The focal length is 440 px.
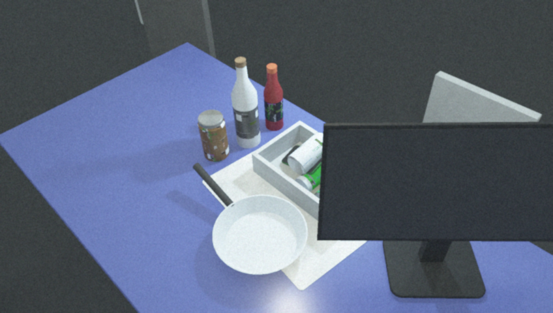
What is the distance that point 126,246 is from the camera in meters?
1.14

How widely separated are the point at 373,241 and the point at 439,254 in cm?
16.2

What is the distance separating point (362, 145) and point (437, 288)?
1.518ft

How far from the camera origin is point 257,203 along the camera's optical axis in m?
1.19

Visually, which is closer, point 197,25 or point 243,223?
point 243,223

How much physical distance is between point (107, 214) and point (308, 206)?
1.823 feet

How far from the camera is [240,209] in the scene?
1.18 m

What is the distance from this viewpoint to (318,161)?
121.8 cm

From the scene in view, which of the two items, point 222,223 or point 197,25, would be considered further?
point 197,25

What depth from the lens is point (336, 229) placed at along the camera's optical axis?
96.8 cm

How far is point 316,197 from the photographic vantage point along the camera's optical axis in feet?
3.73

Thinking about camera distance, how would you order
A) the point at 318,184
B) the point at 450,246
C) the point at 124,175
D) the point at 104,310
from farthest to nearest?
the point at 104,310
the point at 124,175
the point at 318,184
the point at 450,246

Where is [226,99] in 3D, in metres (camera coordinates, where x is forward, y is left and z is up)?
(1.566, 0.178, 0.203)

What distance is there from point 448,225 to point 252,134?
638 mm

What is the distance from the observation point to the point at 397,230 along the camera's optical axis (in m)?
0.96

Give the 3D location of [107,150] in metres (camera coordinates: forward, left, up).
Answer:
(1.399, 0.539, 0.018)

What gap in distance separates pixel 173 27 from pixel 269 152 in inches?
48.95

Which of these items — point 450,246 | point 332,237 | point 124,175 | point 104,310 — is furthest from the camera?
point 104,310

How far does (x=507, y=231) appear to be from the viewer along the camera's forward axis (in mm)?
956

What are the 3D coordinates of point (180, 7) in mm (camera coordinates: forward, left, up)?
(2074, 451, 704)

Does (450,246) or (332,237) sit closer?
(332,237)

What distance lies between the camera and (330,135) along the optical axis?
2.526ft

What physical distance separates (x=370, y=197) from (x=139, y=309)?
1.945 feet
